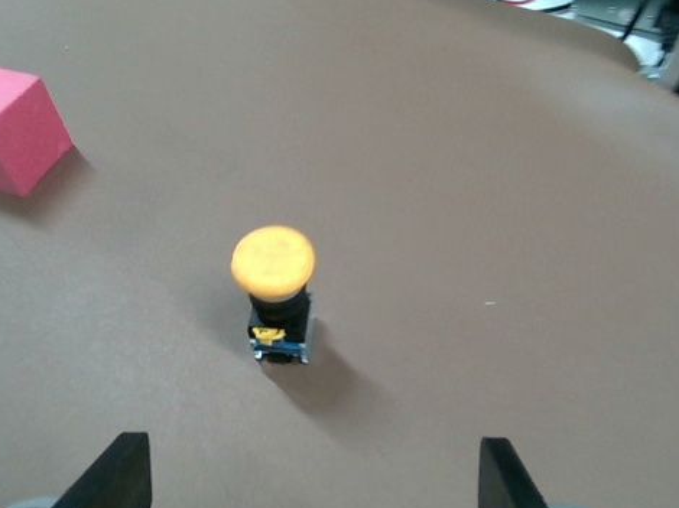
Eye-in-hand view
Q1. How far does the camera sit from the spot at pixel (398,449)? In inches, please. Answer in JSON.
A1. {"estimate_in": 10.7}

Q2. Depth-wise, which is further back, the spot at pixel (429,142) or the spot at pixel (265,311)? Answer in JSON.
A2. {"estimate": "spot at pixel (429,142)"}

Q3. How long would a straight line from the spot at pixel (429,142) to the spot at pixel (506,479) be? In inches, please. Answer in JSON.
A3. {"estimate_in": 12.6}

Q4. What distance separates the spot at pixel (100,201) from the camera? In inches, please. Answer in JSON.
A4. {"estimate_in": 15.0}

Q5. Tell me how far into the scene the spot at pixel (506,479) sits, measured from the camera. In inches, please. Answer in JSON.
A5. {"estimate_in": 4.9}

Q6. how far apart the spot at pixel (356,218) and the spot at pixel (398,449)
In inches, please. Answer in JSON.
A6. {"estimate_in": 6.1}

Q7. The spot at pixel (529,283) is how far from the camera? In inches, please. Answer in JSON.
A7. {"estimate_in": 13.1}

